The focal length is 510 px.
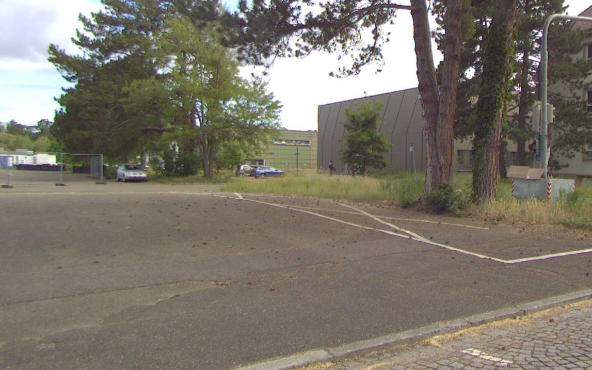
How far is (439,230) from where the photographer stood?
10.1 m

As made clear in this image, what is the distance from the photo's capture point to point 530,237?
944cm

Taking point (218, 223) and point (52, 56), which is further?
point (52, 56)

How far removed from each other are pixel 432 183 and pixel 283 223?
5.77m

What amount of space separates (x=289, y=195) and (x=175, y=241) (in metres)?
9.18

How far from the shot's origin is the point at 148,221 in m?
10.8

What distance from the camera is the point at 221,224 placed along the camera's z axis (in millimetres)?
10395

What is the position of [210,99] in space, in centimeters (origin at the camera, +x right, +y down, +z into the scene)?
(-735, -715, 4485)

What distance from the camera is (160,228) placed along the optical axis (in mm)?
9842

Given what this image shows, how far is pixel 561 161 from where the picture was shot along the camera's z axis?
34923mm

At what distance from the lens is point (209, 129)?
43.2 meters

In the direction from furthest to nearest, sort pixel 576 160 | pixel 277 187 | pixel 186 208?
1. pixel 576 160
2. pixel 277 187
3. pixel 186 208

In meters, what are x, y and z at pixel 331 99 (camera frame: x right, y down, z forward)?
(5.11, -11.79, 72.07)

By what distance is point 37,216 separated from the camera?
428 inches

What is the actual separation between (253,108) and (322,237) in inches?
1257

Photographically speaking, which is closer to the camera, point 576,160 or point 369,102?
point 576,160

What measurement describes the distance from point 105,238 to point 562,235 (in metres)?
8.34

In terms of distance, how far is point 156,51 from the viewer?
42.7m

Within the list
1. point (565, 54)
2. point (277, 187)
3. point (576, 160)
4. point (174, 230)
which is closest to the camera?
point (174, 230)

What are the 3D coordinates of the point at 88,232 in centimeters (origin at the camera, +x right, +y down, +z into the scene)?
(-352, 77, 912)

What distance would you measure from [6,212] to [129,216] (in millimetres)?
2594

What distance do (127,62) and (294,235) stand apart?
40.3m
